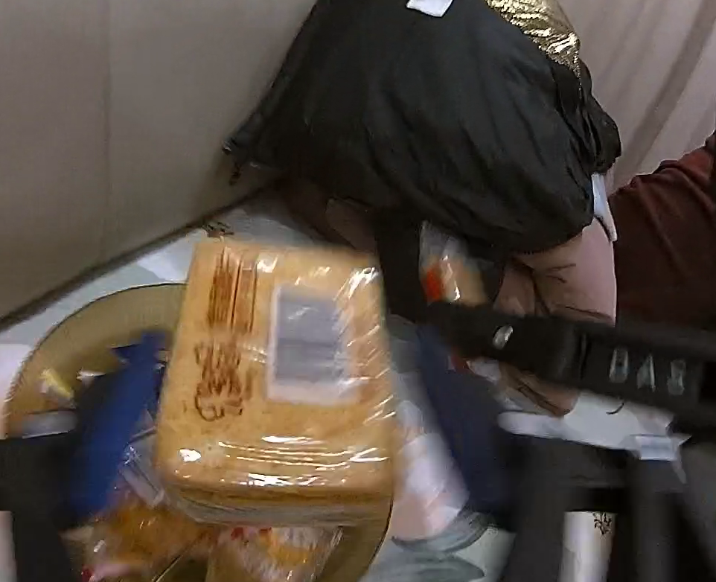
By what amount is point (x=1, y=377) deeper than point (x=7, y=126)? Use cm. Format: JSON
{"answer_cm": 6}
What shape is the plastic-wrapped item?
It is roughly a rectangular block.
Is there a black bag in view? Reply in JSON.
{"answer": "yes"}
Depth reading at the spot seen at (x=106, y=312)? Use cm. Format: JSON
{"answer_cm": 29}
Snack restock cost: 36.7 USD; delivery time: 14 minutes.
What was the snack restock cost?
The snack restock cost was 36.7 USD.
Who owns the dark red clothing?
Can't tell from the photo.
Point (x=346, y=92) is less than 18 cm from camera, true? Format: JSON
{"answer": false}
